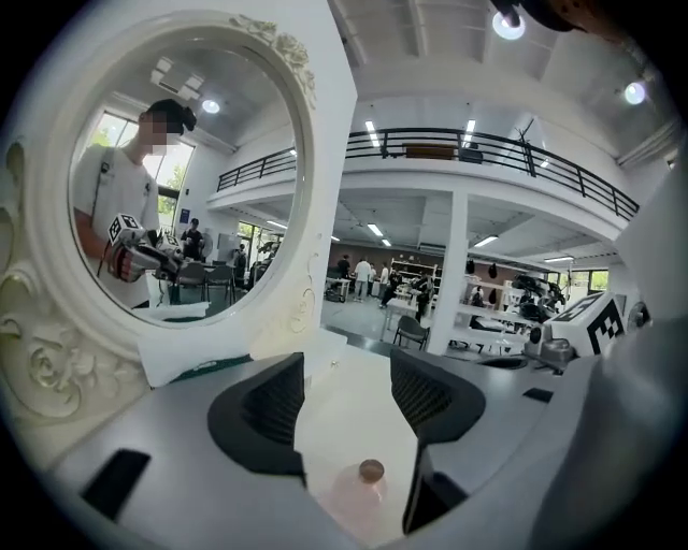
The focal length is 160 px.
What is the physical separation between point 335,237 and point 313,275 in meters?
4.797

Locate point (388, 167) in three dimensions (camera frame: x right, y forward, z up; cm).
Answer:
(63.6, 209.5, 156.9)

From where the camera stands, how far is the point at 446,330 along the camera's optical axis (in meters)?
1.912

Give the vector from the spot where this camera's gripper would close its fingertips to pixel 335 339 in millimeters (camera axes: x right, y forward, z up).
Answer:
(-38, 384, -158)

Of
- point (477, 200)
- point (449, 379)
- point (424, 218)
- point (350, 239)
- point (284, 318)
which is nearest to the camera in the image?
point (449, 379)

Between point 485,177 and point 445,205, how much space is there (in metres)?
0.809

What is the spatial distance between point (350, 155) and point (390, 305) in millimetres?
2850

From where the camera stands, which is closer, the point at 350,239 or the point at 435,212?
the point at 435,212

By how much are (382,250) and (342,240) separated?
52.19 inches

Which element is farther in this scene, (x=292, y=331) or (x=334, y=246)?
(x=334, y=246)

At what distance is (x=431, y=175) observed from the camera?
6.307ft

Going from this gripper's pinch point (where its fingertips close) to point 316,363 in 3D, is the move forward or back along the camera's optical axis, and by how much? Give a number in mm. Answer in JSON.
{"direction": "forward", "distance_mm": 244}

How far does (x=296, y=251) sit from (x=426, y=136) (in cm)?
320.5

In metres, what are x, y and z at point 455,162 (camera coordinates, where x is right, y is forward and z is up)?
(1.531, 1.747, 1.550)

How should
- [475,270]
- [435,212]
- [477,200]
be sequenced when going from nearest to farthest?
[477,200] < [475,270] < [435,212]

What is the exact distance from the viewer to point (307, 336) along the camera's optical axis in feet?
1.573

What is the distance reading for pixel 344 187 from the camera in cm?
242.4

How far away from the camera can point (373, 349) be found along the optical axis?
216.5 centimetres

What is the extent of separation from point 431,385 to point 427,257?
5.392 m

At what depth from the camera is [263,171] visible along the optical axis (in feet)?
11.783

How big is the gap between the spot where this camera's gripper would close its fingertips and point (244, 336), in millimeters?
279

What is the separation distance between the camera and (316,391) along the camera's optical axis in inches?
14.08

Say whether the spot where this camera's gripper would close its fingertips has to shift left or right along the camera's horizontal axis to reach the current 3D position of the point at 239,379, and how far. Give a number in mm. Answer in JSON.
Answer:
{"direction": "left", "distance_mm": 53}

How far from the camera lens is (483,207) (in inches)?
87.81

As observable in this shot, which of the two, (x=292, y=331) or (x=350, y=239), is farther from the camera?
(x=350, y=239)

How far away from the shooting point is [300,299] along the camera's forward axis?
448 mm

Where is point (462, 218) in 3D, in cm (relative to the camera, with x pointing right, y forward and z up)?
(154.1, 180.3, 72.5)
